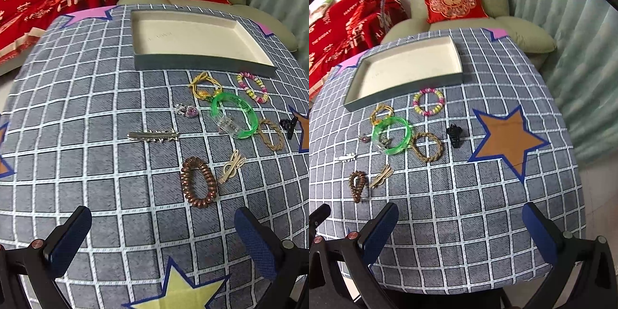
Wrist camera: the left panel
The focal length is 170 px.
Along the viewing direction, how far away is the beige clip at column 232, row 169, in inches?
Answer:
8.0 in.
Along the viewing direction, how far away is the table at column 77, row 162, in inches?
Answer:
7.8 in.
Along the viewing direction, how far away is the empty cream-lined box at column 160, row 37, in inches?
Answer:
11.5 in.
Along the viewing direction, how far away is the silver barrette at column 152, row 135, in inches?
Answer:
8.4 in.
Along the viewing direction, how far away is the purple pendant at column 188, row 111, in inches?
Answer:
8.7 in.
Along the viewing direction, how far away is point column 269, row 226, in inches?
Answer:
7.0 in.
